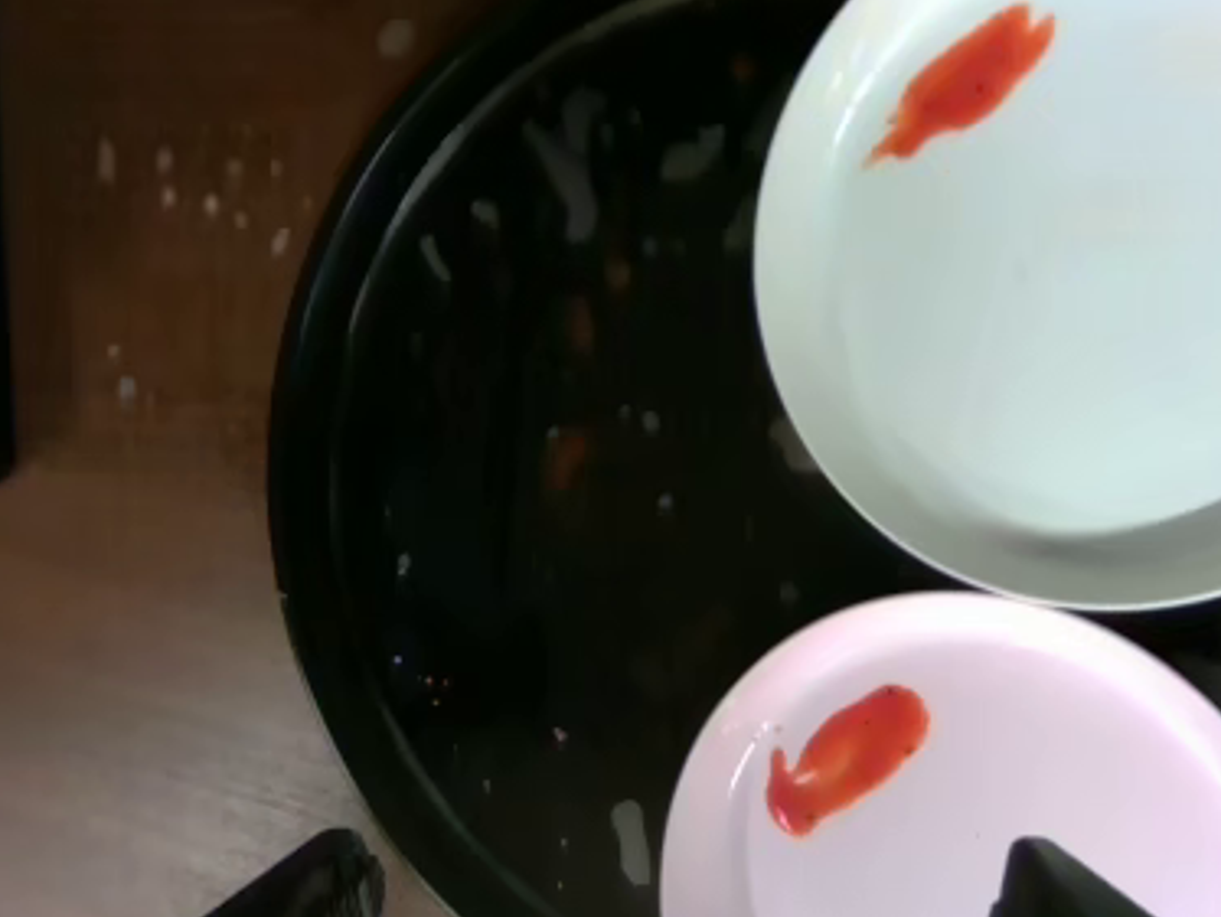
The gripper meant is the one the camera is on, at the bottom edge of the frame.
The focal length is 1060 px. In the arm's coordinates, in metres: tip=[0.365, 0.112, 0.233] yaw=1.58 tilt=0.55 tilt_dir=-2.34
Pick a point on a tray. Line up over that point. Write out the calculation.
Tray: at (494, 468)
Where the gripper would land: (992, 594)
Gap right in the picture ≈ -0.178 m
Gap up in the picture ≈ 0.032 m
Picture right, in the arm's axes = (cos(yaw), sin(yaw)) = (cos(1.58), sin(1.58)) = (-0.009, 1.000)
Picture up, in the arm's axes = (-sin(yaw), cos(yaw)) = (-1.000, -0.009)
Move = gap right * picture right + gap up * picture up = -0.178 * (-0.009, 1.000) + 0.032 * (-1.000, -0.009) = (-0.030, -0.178) m
Target = tip + move = (0.365, 0.112) + (-0.030, -0.178) = (0.335, -0.066) m
Length of the move = sqrt((-0.030)^2 + (-0.178)^2) = 0.181 m
Lined up before moving (within 0.02 m)? 0.181 >= 0.02, so no
